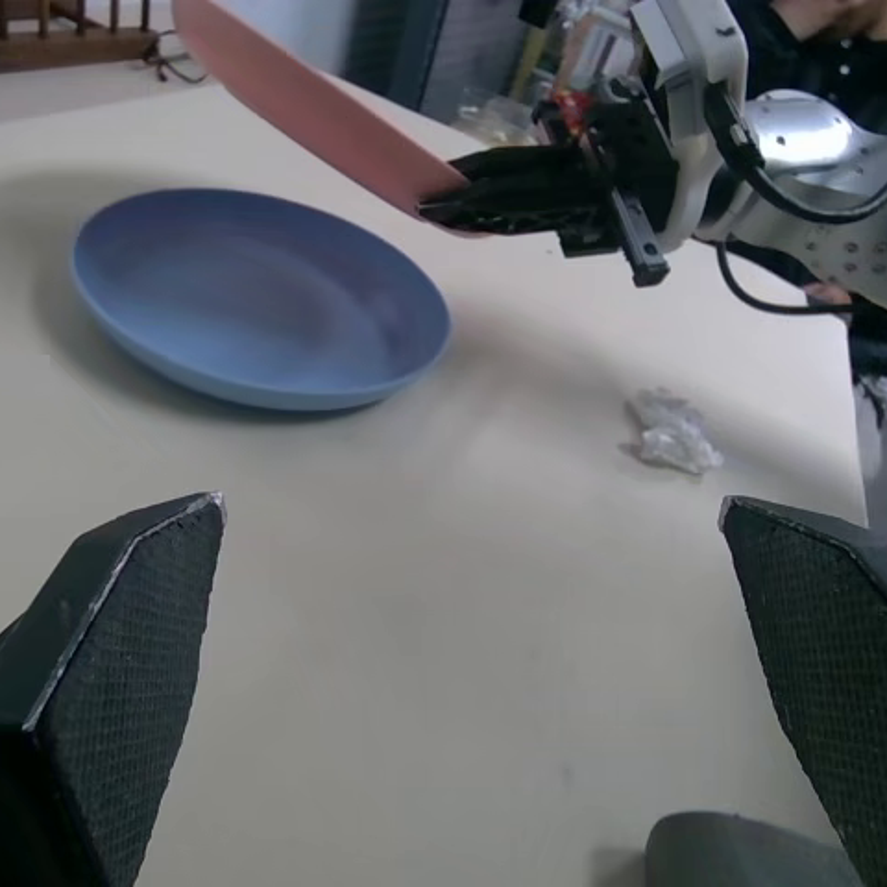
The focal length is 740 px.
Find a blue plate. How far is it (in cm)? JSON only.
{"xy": [257, 294], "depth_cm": 39.4}
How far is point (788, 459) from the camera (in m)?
0.424
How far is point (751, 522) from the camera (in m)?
0.096
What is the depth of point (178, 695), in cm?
8.4
